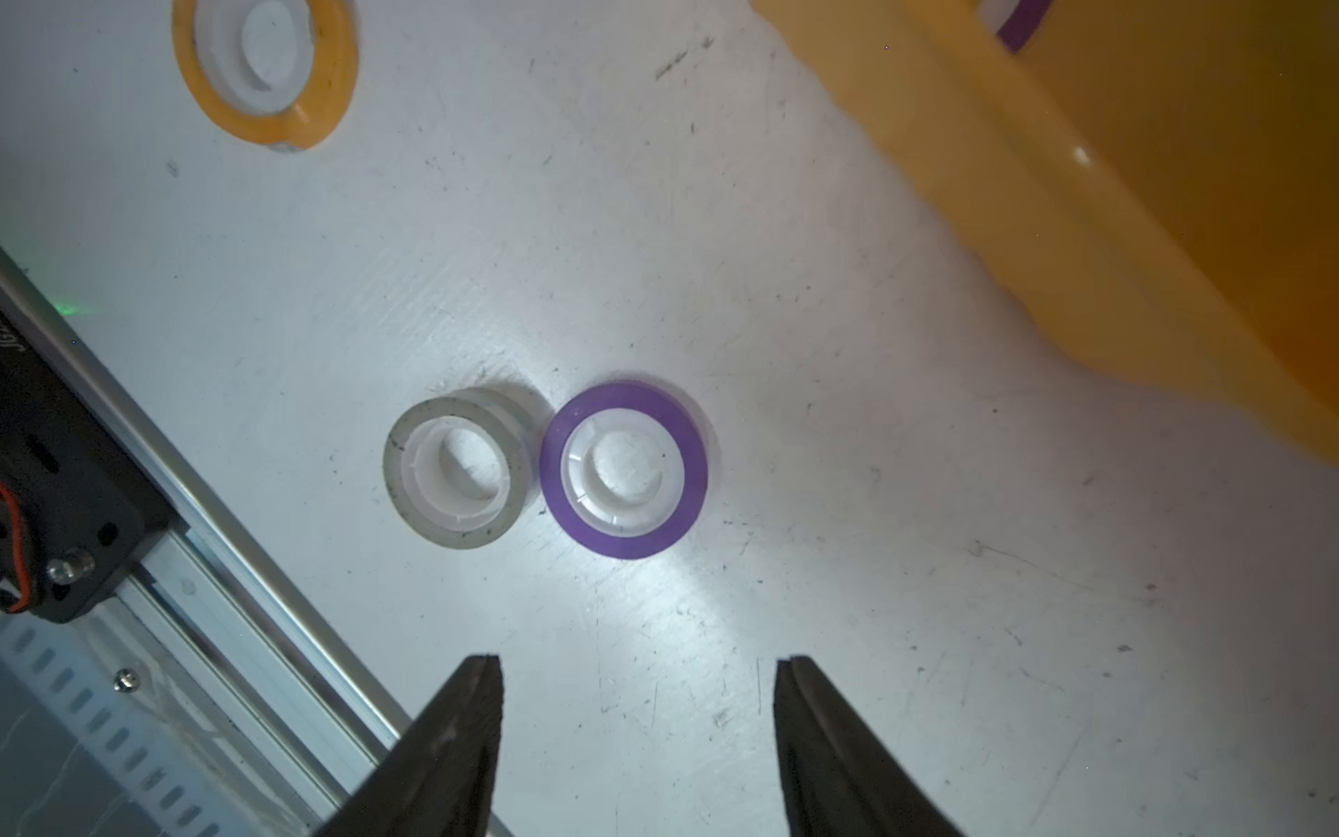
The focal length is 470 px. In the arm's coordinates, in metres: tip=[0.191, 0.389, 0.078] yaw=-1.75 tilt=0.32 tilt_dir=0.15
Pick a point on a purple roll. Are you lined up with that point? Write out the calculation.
Purple roll: at (623, 471)
Going straight down, the gripper lands at: (675, 545)
Gap right in the image: about -0.019 m
Gap up in the image: about 0.024 m
Image right, in the arm's axes = (cos(yaw), sin(yaw)) = (cos(-1.75), sin(-1.75)) = (-0.178, -0.984)
Image up, in the arm's axes = (-sin(yaw), cos(yaw)) = (0.984, -0.178)
Move = gap right * image right + gap up * image up = -0.019 * (-0.178, -0.984) + 0.024 * (0.984, -0.178) = (0.027, 0.014) m
Target = tip + move = (0.191, 0.389) + (0.027, 0.014) = (0.218, 0.403) m
Length of the move = sqrt(0.027^2 + 0.014^2) = 0.030 m
Lined up (within 0.02 m)? 0.030 >= 0.02, so no
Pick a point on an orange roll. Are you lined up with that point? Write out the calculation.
Orange roll: at (266, 70)
Going straight down, the gripper lands at: (675, 545)
Gap right in the image: about -0.129 m
Gap up in the image: about 0.140 m
Image right, in the arm's axes = (cos(yaw), sin(yaw)) = (cos(-1.75), sin(-1.75)) = (-0.178, -0.984)
Image up, in the arm's axes = (-sin(yaw), cos(yaw)) = (0.984, -0.178)
Move = gap right * image right + gap up * image up = -0.129 * (-0.178, -0.984) + 0.140 * (0.984, -0.178) = (0.161, 0.102) m
Target = tip + move = (0.191, 0.389) + (0.161, 0.102) = (0.352, 0.491) m
Length of the move = sqrt(0.161^2 + 0.102^2) = 0.191 m
Lined up (within 0.02 m)? 0.191 >= 0.02, so no
